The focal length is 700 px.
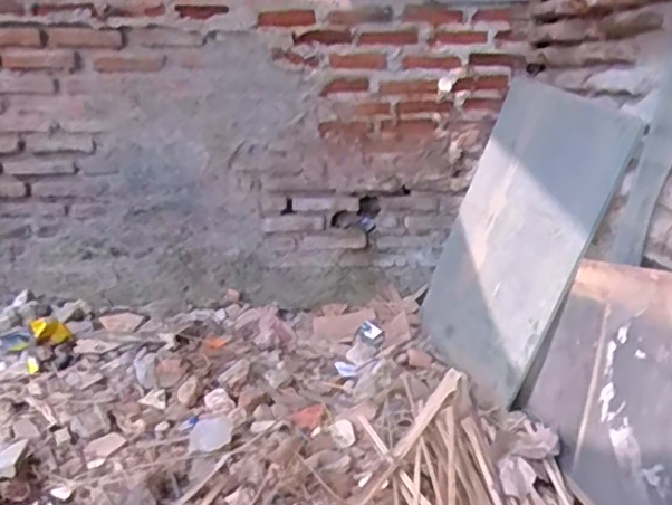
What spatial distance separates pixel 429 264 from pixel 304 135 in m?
0.551

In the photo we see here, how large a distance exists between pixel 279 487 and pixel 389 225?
106.3 centimetres

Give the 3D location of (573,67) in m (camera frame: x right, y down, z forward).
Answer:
(0.622, -0.484, 1.825)

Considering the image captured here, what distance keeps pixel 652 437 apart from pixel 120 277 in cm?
163.0

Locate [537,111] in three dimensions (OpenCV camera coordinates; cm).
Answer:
(53.6, -37.5, 185.0)

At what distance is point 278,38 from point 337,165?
415 mm

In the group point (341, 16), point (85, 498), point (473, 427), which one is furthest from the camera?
point (341, 16)

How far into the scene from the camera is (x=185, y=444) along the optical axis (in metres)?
1.449

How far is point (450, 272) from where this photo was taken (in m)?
2.014

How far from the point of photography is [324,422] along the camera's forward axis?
1590 mm

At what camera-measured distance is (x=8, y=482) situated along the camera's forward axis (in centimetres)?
131.0

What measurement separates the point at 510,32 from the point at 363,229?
739 mm

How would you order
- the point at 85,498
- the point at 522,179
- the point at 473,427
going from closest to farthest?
the point at 85,498 → the point at 473,427 → the point at 522,179

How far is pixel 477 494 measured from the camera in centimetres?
123.5

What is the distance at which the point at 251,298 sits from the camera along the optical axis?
7.145ft

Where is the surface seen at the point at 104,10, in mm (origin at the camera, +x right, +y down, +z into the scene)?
(-700, -731, 2105)

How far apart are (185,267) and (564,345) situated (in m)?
1.208

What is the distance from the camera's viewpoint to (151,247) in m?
2.160

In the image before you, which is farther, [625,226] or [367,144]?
[367,144]

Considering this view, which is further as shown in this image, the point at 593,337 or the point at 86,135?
the point at 86,135

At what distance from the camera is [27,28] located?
2074mm

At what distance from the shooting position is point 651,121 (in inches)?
54.97

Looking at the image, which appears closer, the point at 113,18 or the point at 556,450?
the point at 556,450
